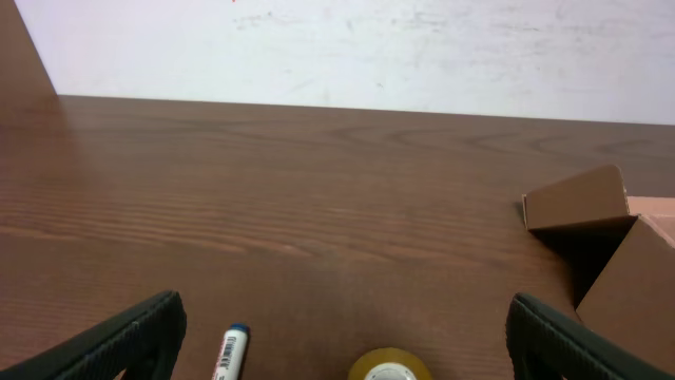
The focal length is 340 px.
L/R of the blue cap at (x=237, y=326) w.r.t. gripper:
Left.
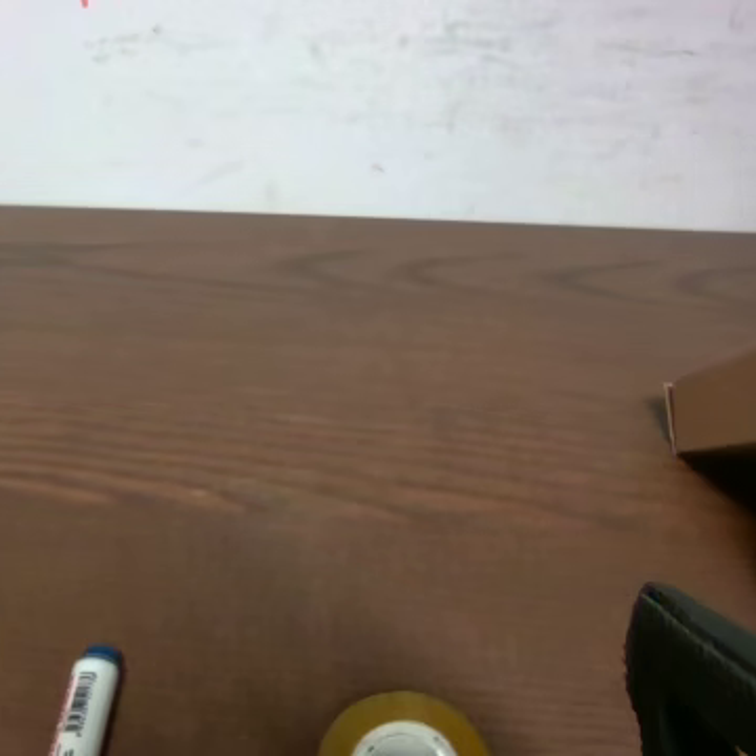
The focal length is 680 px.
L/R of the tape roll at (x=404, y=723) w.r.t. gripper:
Right.
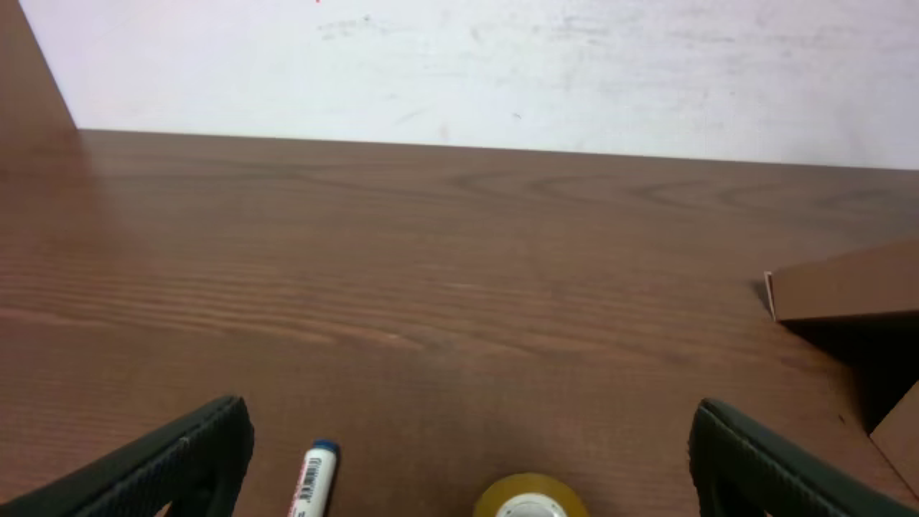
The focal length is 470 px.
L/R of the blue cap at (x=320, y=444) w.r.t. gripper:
Left.
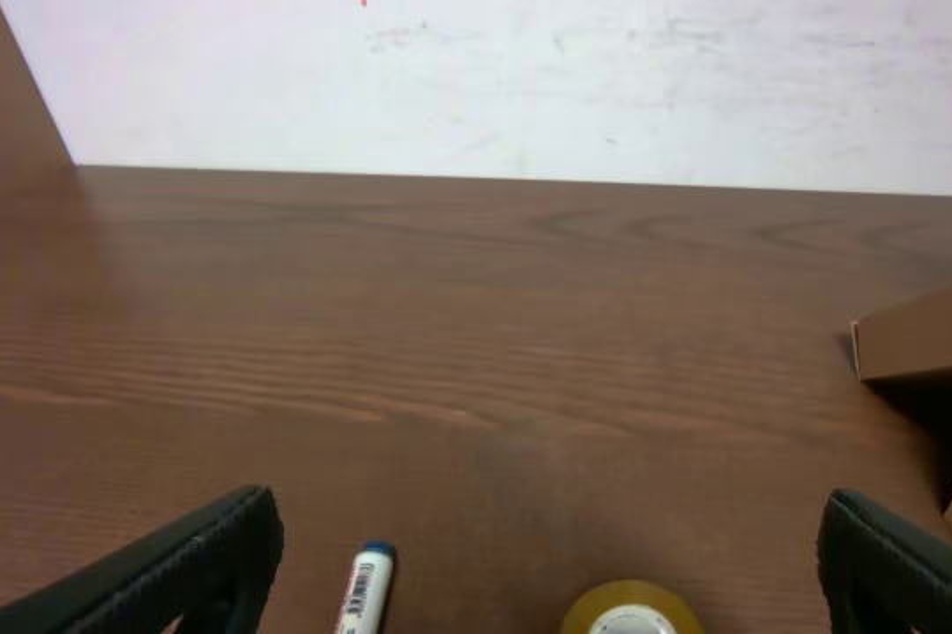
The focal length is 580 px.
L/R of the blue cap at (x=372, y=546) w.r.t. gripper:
Left.
